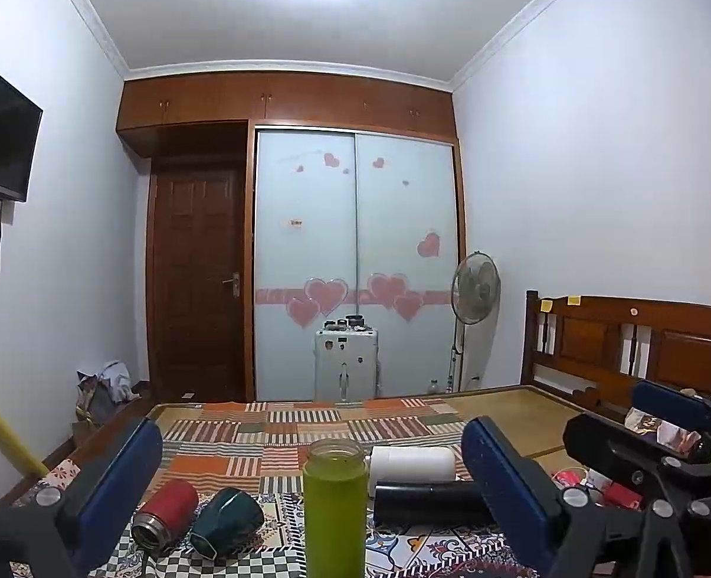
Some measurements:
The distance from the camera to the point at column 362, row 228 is 2.47 meters.
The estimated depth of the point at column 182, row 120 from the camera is 2.14 meters.
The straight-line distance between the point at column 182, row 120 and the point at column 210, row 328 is 1.66 meters.
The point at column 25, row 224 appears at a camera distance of 1.09 meters.
